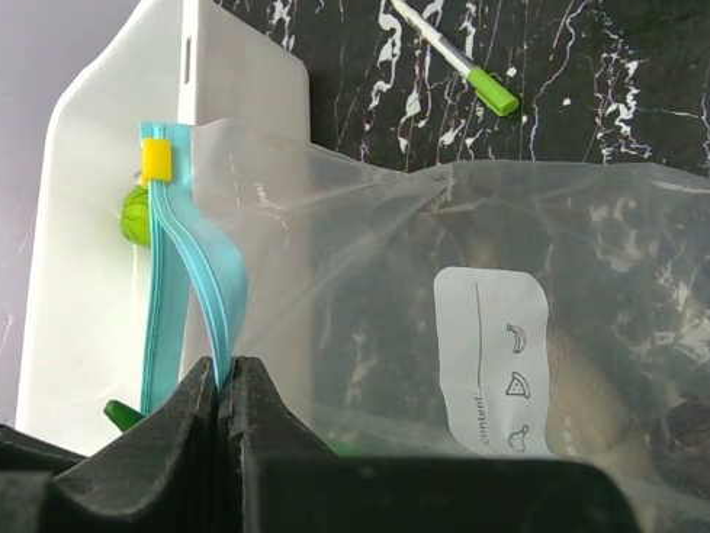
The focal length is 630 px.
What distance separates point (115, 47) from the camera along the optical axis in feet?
1.82

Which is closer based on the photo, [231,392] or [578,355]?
[231,392]

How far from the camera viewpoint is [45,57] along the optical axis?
0.72 meters

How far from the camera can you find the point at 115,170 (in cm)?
68.8

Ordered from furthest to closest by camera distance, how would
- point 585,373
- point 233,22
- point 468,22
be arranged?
point 233,22
point 468,22
point 585,373

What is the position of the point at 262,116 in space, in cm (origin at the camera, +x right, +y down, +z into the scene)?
(-7.4, -11.7, 49.5)

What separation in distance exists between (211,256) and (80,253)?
0.57 m

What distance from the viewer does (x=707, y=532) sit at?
0.29m

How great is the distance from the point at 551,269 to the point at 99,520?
34.9 centimetres

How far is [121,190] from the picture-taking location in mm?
692

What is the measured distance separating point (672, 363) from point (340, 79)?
34.5 centimetres

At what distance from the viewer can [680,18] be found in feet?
1.17

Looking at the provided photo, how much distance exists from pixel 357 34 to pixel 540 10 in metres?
0.17

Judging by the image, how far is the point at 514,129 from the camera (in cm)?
41.3

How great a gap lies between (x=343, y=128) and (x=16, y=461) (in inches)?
14.89

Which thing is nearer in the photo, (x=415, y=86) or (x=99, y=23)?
(x=415, y=86)

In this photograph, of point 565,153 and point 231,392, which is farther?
point 565,153

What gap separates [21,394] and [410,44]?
1.540 feet

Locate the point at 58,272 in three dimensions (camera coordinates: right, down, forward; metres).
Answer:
(-0.310, 0.005, 0.622)

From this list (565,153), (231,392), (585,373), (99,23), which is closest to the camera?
(231,392)

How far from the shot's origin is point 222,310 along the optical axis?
0.13m

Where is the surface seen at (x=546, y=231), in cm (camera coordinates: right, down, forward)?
(10.6, -1.9, 37.7)

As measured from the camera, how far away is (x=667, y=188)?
341 mm
